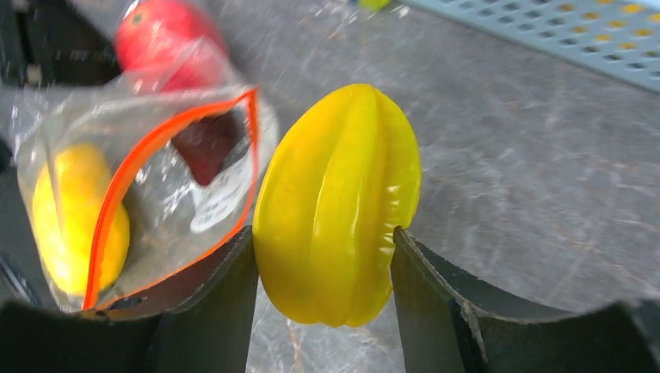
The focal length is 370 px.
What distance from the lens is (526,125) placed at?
0.275 metres

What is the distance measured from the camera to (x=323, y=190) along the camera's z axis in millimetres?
125

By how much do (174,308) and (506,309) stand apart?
2.40 inches

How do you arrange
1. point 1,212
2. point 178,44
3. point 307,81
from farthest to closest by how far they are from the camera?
point 1,212 > point 307,81 > point 178,44

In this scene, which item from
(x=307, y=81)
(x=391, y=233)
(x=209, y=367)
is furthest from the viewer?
(x=307, y=81)

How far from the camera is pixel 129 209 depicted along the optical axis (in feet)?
1.055

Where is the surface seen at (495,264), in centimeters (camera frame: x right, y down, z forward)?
(11.7, 5.5, 26.2)

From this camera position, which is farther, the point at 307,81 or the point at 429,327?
the point at 307,81

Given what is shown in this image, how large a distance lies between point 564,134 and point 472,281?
23.3cm

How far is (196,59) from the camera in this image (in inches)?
10.33

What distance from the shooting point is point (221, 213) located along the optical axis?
30.4cm

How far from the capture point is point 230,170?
0.306 meters

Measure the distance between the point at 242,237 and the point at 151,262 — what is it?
0.732ft

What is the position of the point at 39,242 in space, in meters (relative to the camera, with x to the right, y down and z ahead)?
(-0.219, 0.042, 0.277)

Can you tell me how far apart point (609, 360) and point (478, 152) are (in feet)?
0.846

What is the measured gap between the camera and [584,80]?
10.75 inches

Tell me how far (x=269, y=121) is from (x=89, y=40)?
0.145m

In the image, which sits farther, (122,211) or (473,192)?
(122,211)

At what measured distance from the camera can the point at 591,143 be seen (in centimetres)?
26.5

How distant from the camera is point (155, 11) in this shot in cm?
26.5

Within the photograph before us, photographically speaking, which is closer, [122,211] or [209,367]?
[209,367]

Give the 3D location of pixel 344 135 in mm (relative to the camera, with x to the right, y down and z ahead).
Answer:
(5, -18, 132)

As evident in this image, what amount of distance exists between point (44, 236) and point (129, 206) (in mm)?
65
